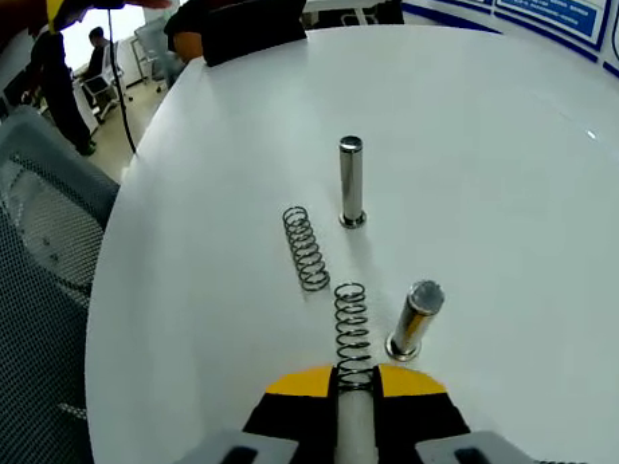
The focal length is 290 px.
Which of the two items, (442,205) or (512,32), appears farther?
(512,32)

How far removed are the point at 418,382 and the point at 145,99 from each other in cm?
406.2

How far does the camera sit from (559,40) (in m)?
1.133

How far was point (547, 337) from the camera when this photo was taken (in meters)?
0.105

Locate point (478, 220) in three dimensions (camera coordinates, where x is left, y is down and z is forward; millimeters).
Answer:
(-110, -8, 162)

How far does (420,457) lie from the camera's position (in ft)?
0.148

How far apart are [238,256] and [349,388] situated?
10.1 centimetres

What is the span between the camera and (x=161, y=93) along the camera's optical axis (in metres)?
2.969

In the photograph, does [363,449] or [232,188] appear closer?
[363,449]

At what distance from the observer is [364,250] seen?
16.1cm

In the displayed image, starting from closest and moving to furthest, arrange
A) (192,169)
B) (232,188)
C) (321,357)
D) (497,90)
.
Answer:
(321,357) < (232,188) < (192,169) < (497,90)

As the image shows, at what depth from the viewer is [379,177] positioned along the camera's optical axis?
19.9 cm

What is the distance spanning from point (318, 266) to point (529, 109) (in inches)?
13.53

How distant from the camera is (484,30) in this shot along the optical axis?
1903 millimetres

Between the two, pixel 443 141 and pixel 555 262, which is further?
pixel 443 141

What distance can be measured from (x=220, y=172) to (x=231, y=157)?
2.0 centimetres

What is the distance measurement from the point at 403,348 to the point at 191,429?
11.3 cm

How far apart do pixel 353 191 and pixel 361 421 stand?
117mm

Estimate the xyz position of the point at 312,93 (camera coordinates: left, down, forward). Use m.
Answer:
(0.002, -0.166, 0.312)

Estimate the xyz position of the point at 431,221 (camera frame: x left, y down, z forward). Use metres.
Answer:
(-0.077, -0.007, 0.167)

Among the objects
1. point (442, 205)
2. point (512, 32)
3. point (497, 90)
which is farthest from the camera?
point (512, 32)

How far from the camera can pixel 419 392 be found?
0.077 m

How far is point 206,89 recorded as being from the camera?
15.50 inches
